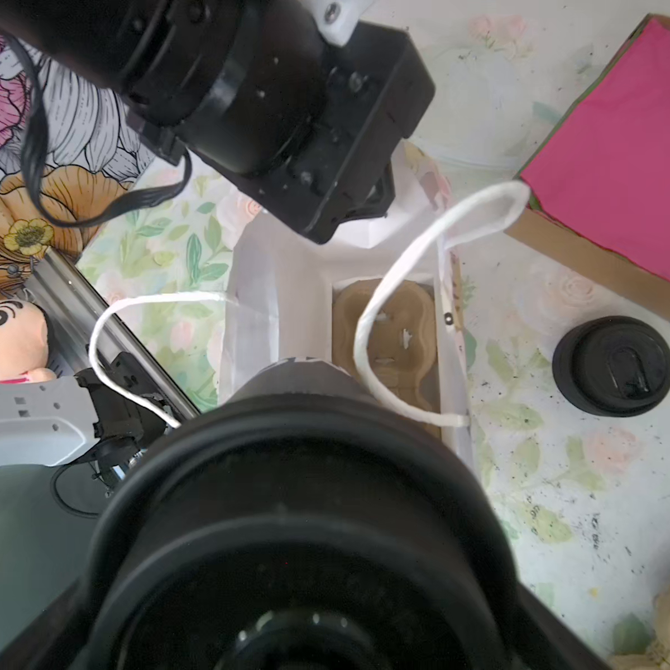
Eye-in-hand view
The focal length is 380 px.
### In which direction and by how much should the end effector translate sideways to align with the black lid? Use cm. Use a full sentence.
The sideways correction needed to align the end effector with the black lid is 28.6 centimetres to the right.

### Tell me the end-effector-frame translation to the box at pixel (542, 233). Use cm. Use a full sentence.
Getting the fingertips onto the box at pixel (542, 233) requires moving 24.5 centimetres to the right, 1.7 centimetres up and 32.6 centimetres forward.

### how far ahead of the gripper tips is the black lid along its axis
Use cm. Use a full sentence.
In the gripper's forward direction, the gap from the tips to the black lid measures 24.0 centimetres.

